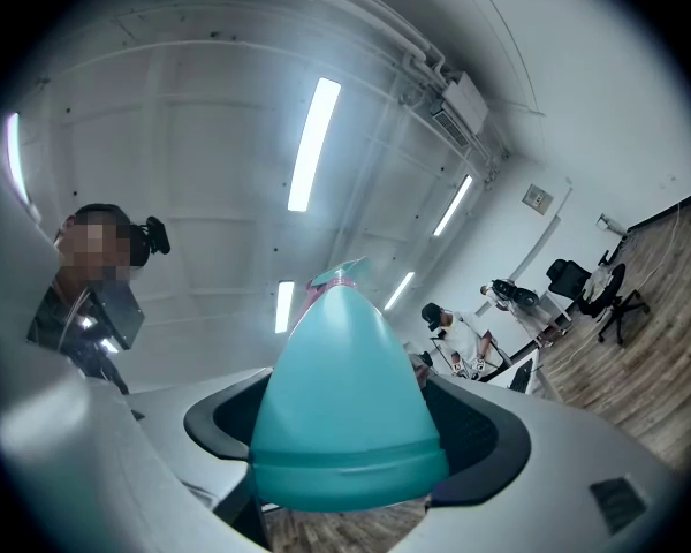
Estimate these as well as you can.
Has pixel (427, 222) got more than 2.1 m of space between it and the camera?
Yep.
Checking: how far is pixel (419, 279) from my camera right now (meters)? Round it.
5.3
Give me the direct distance from pixel (317, 130) to pixel (260, 293). Use meters. Round it.
3.3
Which is the more distant of pixel (209, 277) and pixel (260, 293)?
pixel (260, 293)
How far back from the lens is pixel (317, 130) (meters)? Round it.
1.4
What's the distance from my viewpoint to pixel (238, 221) (meters)? Round it.
2.5
